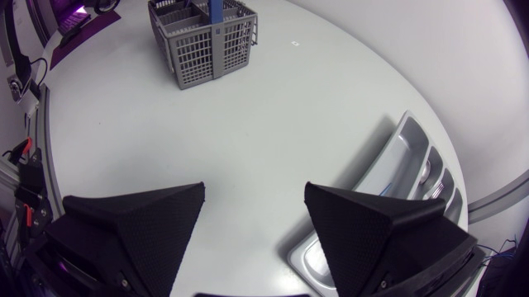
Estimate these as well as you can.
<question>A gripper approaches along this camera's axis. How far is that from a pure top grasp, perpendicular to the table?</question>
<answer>Approx. 27 degrees</answer>
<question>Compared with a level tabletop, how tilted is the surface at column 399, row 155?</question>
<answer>Approx. 0 degrees</answer>
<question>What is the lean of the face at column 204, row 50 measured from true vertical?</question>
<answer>Approx. 1 degree</answer>
